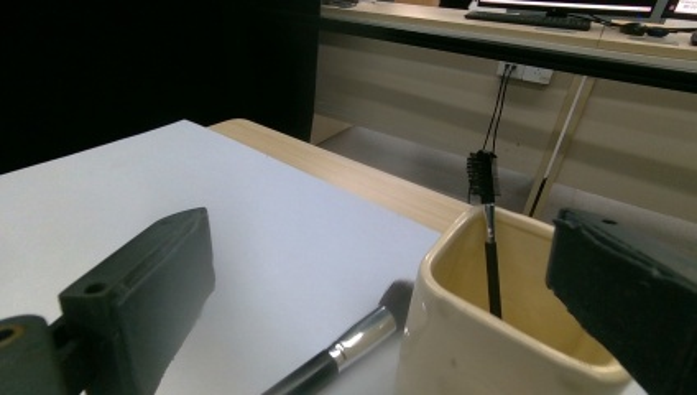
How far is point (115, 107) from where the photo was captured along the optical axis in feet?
2.696

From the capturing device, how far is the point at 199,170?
0.432 m

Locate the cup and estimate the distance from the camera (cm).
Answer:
(493, 346), 13.4 cm

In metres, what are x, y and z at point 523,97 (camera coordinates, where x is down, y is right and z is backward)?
(-0.345, 0.618, -1.249)

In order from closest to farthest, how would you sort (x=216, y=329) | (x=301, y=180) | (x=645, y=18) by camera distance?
(x=216, y=329)
(x=301, y=180)
(x=645, y=18)

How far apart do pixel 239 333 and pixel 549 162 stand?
4.448 ft

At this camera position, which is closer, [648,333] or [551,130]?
[648,333]

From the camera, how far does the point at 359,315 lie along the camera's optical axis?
265mm

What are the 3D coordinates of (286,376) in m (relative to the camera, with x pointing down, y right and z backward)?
(0.106, -0.036, -0.210)

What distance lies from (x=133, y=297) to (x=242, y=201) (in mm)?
333

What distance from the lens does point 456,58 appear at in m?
1.313

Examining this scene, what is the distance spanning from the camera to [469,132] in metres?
1.408

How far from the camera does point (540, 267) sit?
19.1 cm

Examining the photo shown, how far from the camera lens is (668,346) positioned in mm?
61

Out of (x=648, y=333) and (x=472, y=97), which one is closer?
(x=648, y=333)

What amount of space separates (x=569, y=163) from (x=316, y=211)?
123.9cm

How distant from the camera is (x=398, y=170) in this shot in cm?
169.7
